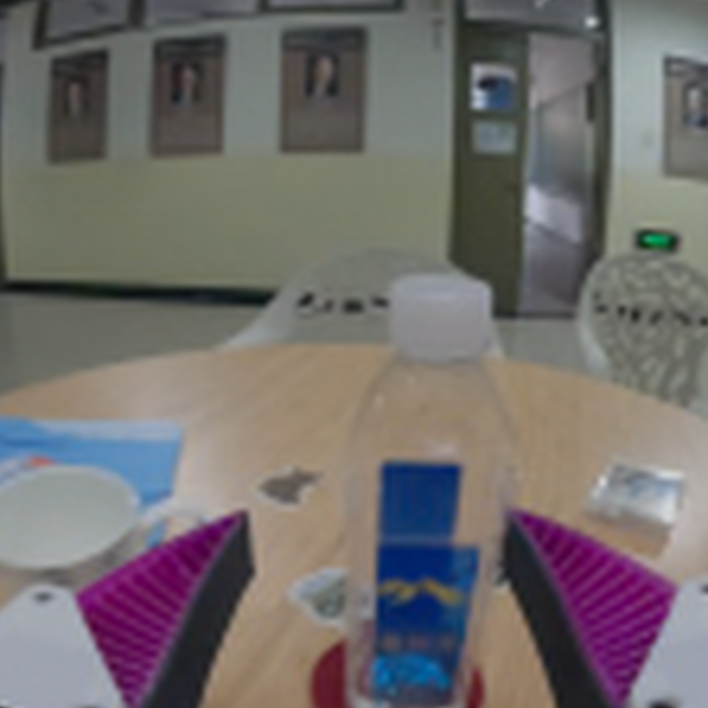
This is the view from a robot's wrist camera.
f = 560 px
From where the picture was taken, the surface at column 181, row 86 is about 3.48 metres away.
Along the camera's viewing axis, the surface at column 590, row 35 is 3.13 metres out.
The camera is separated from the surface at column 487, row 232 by 3.73 metres.
